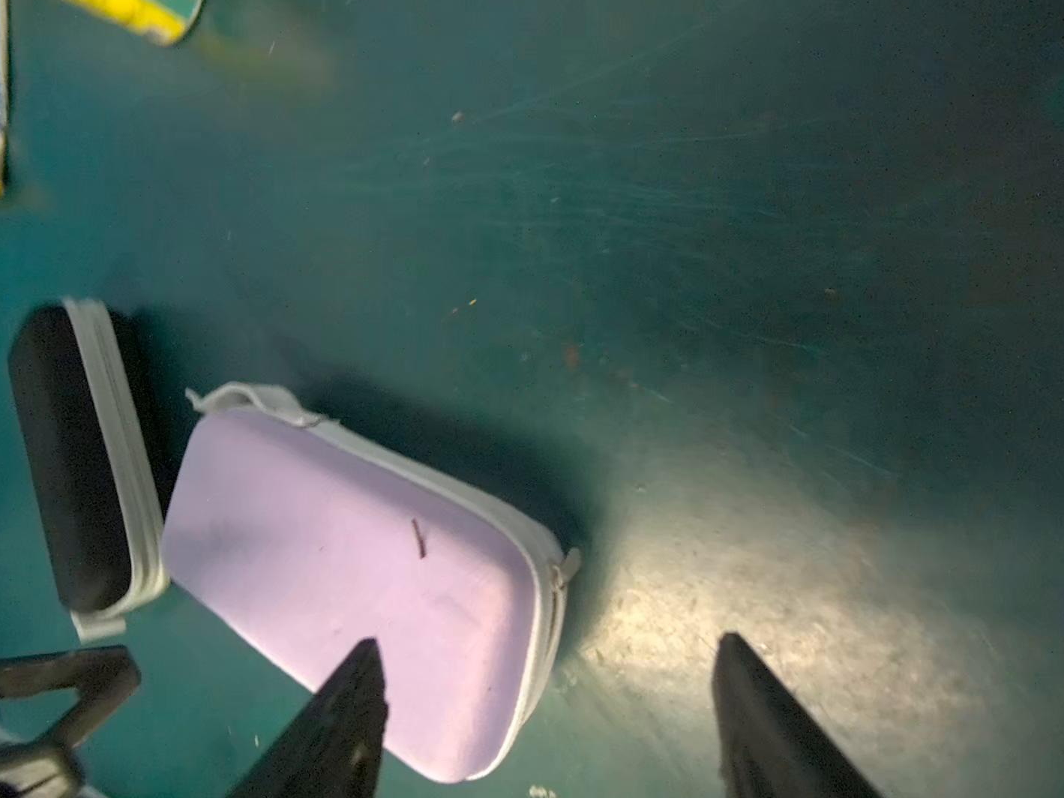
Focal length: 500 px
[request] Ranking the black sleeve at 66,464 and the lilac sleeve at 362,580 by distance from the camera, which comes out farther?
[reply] The black sleeve, by depth.
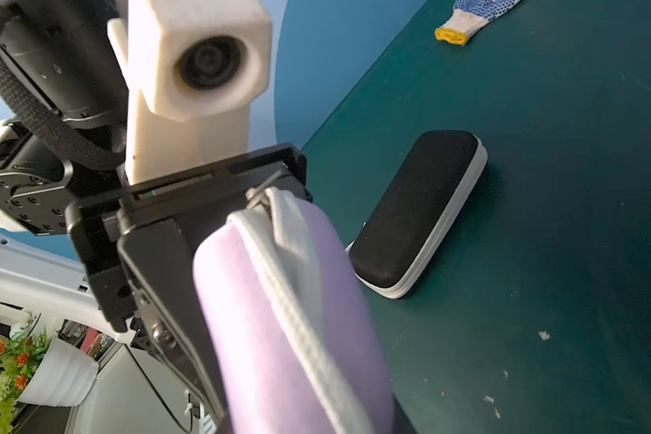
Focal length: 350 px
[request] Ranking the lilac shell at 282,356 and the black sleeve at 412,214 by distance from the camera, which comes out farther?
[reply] The black sleeve, by depth.
